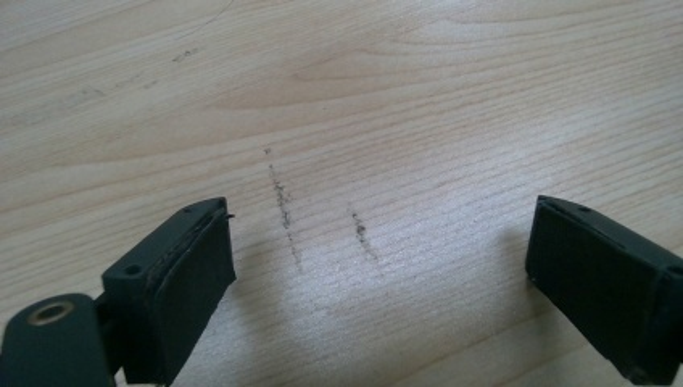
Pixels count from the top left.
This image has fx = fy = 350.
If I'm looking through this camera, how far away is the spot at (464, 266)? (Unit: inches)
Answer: Around 4.0 inches.
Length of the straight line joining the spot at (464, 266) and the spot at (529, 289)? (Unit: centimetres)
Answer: Around 1.8 centimetres.
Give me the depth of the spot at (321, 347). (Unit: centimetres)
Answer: Around 9.6 centimetres.
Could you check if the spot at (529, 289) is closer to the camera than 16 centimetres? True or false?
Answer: True.
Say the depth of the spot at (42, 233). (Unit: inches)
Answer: Around 4.6 inches.
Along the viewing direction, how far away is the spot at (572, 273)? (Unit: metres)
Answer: Around 0.074 metres.
